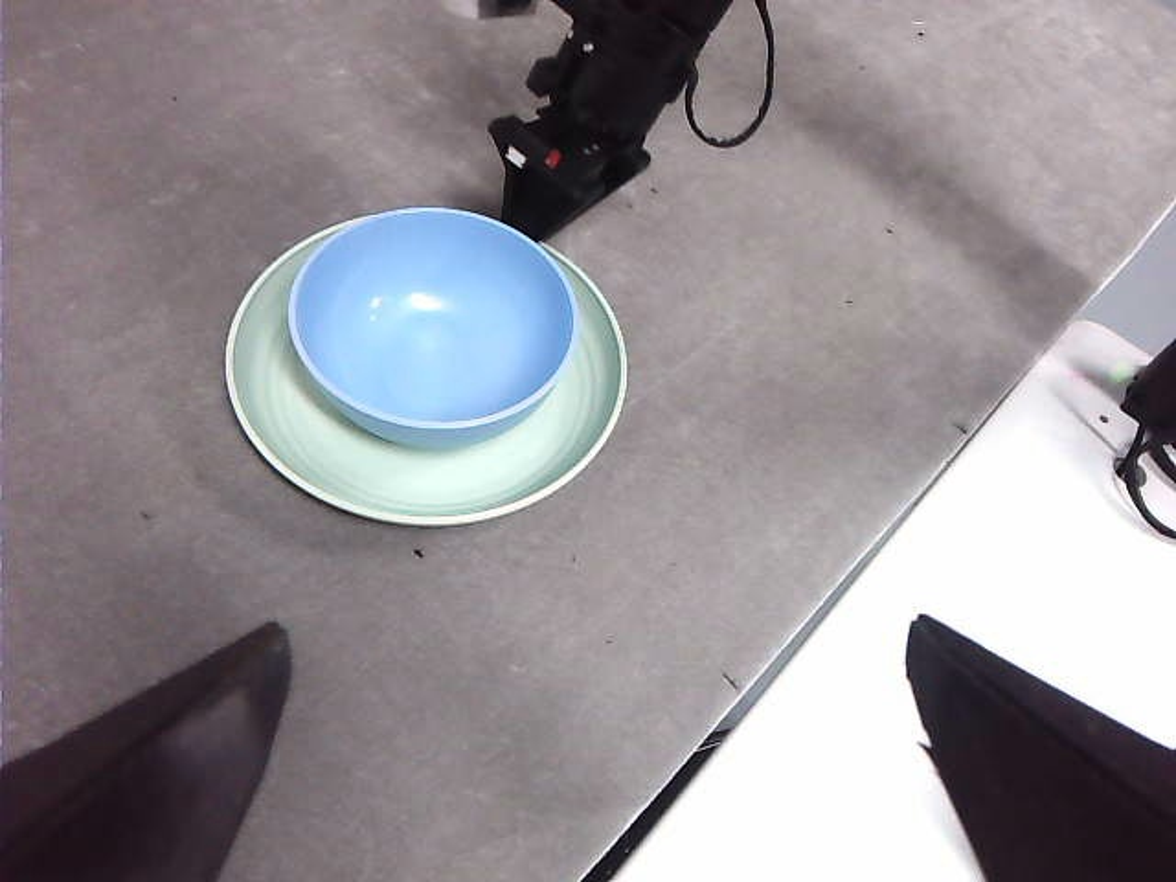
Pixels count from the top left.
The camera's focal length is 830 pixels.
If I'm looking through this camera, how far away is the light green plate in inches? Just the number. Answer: 16.5
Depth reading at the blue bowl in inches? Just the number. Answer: 18.0
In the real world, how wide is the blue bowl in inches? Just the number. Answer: 5.3
